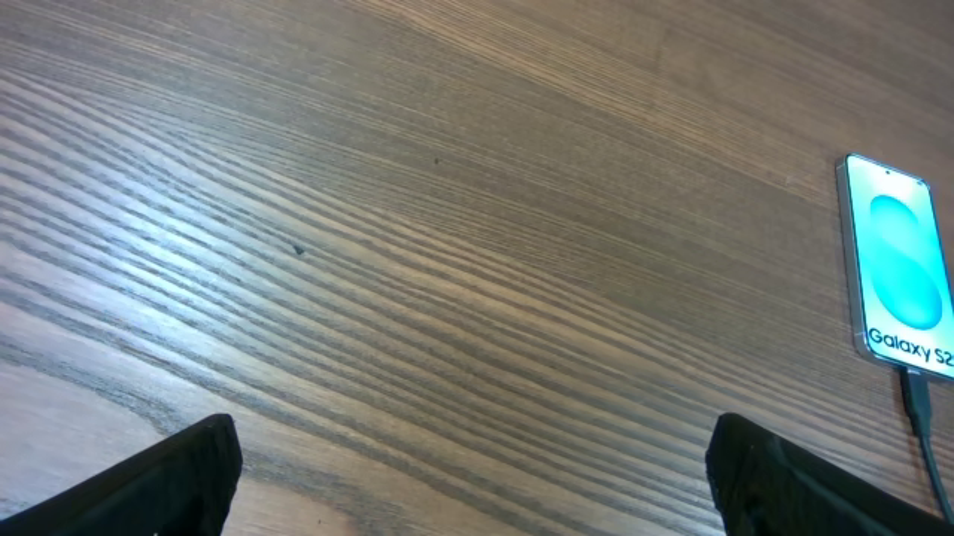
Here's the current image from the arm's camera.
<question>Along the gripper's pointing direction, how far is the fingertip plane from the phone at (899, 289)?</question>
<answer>187 millimetres</answer>
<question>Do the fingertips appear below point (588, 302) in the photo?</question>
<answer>yes</answer>
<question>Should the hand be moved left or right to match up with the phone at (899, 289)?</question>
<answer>right</answer>
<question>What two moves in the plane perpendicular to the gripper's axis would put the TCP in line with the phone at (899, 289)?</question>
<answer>258 millimetres right, then 68 millimetres down</answer>
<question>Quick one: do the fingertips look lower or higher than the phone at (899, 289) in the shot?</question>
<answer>lower</answer>
